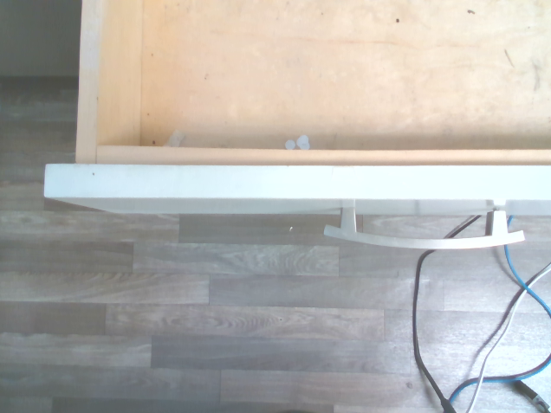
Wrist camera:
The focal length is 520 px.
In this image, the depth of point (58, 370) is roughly one thousand one hundred thirty-eight millimetres.
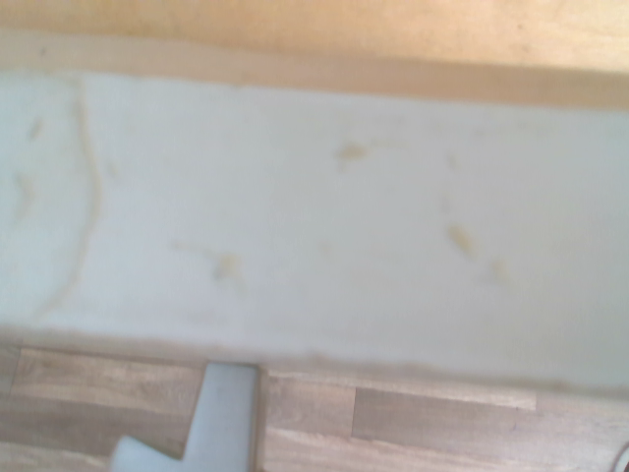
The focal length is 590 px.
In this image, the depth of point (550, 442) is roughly eight hundred sixteen millimetres.
